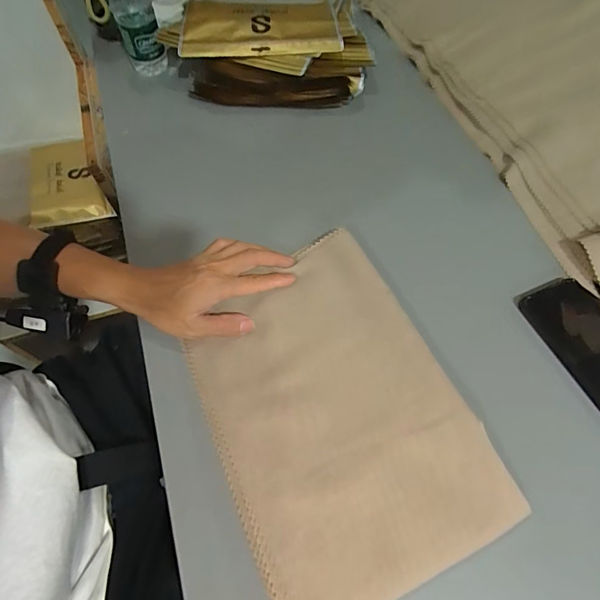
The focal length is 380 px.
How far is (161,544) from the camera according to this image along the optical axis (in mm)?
394

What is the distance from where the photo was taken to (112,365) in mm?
489

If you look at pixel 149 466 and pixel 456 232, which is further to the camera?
pixel 456 232

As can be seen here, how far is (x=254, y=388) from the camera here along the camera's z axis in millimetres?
374

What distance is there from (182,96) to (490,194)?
0.506m

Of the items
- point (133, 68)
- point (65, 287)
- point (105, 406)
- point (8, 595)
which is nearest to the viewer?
point (8, 595)

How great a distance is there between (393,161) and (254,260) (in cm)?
33.0

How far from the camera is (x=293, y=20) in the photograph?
21.53 inches

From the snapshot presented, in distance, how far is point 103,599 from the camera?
14.50 inches

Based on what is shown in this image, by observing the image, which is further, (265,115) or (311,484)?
(265,115)

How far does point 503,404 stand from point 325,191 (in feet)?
1.378

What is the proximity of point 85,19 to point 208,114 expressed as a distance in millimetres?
281

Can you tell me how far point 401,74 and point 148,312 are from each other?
24.15 inches

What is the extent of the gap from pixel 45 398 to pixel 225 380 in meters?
0.235

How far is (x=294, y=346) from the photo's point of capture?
389 mm

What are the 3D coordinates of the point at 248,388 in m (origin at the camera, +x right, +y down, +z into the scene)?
(-0.050, 0.082, 0.374)

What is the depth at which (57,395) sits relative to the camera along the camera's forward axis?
1.502 feet

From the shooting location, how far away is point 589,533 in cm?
35.1

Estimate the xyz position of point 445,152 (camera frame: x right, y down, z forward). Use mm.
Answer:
(224, -229, 572)

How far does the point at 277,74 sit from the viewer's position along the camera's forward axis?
0.537 m

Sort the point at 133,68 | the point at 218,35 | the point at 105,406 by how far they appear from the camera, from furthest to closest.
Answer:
the point at 133,68, the point at 218,35, the point at 105,406

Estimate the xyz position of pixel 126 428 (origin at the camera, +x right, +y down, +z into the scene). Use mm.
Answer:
(-192, 140, 438)

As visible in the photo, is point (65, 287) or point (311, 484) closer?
point (311, 484)
